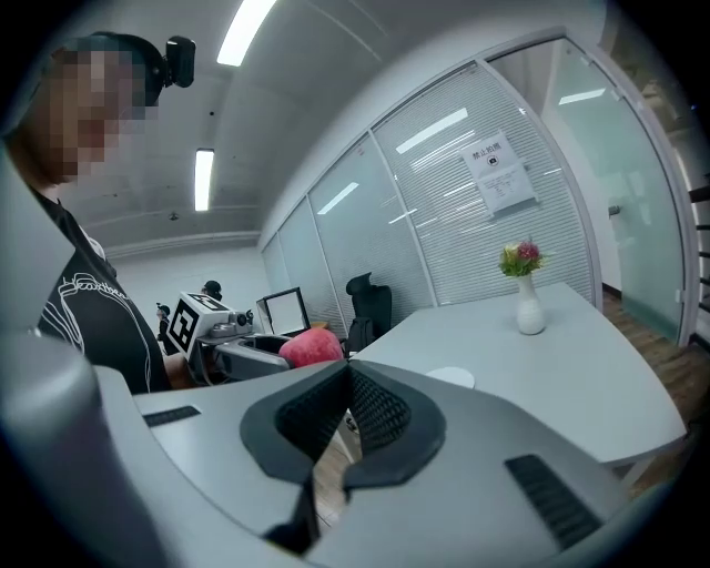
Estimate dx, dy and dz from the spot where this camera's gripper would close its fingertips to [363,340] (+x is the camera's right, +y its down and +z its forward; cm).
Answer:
(8.5, 43.5, 121.4)

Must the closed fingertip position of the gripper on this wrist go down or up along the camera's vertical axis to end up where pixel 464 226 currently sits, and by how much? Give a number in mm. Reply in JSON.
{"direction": "up", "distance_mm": 407}

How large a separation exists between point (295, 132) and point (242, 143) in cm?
91.1

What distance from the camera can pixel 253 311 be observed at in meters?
3.32

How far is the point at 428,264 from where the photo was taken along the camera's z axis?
1192 mm

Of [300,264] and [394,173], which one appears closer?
[394,173]

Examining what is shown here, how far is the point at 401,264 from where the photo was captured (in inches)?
53.35

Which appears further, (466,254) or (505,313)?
(466,254)

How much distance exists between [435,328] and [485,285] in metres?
0.51

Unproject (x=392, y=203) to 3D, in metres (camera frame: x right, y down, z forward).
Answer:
(0.318, -0.634, 1.302)

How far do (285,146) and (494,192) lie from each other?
2.98 meters

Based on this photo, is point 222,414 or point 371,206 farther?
point 371,206

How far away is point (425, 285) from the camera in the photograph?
4.059 feet

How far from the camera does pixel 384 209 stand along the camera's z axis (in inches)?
53.61

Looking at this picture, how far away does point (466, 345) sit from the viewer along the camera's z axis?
1.744ft

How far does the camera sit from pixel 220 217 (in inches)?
122.78

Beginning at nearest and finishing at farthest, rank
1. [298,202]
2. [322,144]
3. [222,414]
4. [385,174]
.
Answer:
1. [222,414]
2. [385,174]
3. [322,144]
4. [298,202]

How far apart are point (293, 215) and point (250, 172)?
5.019 ft

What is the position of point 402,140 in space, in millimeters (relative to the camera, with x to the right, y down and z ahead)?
(395, -1143, 1110)

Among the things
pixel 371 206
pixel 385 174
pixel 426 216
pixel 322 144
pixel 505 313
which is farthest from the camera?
pixel 322 144

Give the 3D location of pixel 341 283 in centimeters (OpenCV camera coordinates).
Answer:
(-14.4, 3.8, 189.9)

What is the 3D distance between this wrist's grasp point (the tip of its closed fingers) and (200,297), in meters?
0.24

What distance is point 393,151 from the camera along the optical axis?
1.19 meters

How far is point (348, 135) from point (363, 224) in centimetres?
99.1

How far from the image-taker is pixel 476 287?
97.6 cm

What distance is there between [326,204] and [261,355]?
195.6 cm

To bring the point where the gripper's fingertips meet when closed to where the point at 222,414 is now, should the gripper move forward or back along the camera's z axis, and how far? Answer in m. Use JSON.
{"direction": "back", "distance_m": 0.063}
